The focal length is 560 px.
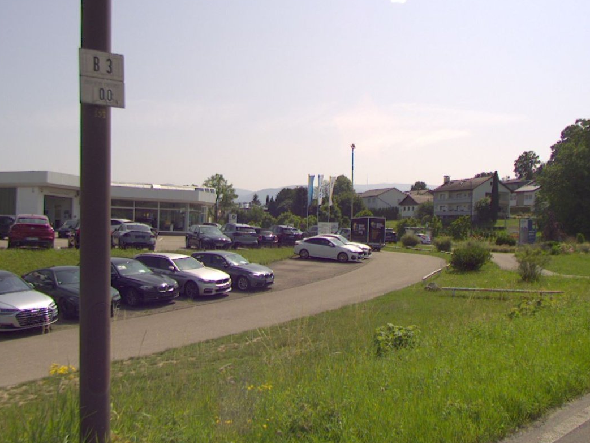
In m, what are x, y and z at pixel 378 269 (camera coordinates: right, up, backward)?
(4.39, -2.47, -30.30)

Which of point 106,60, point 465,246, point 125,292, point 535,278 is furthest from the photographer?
point 465,246

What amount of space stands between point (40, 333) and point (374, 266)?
66.9 feet

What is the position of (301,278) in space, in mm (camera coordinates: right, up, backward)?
(266, -2597, -26326)

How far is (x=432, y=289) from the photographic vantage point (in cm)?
2218

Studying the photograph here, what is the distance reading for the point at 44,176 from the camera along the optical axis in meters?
47.8

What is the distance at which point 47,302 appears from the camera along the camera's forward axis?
1555 cm

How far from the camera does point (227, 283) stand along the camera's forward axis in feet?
70.9

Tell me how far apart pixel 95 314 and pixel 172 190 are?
40.0 meters

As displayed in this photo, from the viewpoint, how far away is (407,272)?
29.0 metres

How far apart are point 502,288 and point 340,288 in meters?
6.39

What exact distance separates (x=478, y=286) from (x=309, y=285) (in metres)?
7.19

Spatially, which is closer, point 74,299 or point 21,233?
point 74,299

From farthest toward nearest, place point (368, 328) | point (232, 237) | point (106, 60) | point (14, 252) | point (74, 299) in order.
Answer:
point (232, 237), point (14, 252), point (74, 299), point (368, 328), point (106, 60)

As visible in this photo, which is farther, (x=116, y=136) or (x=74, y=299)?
(x=74, y=299)

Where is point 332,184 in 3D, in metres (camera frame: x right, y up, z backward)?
(4.63, 4.48, -71.74)

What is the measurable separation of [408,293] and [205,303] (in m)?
7.59

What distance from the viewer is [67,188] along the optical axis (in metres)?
52.4

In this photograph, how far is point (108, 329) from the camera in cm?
1550

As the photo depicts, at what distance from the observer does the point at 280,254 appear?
34.9 metres

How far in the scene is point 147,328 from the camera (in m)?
15.7

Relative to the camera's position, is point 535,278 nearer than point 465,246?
Yes

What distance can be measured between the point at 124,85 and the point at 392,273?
26.7m
